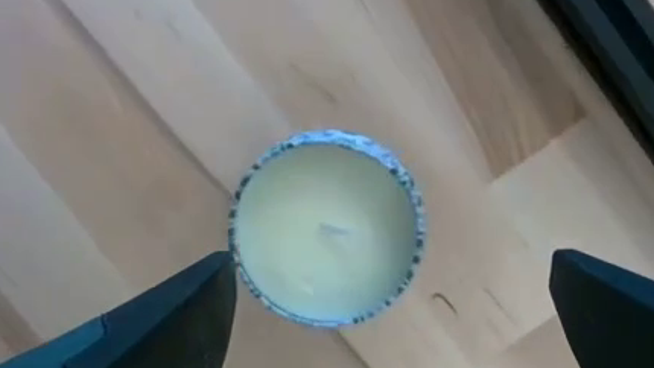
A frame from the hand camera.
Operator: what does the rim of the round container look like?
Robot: it's bluish with small dark marks running around it.
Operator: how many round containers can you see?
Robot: just one
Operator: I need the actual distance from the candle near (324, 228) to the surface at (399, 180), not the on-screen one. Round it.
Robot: 3 cm
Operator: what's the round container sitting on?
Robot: it's sitting on a light wooden surface.
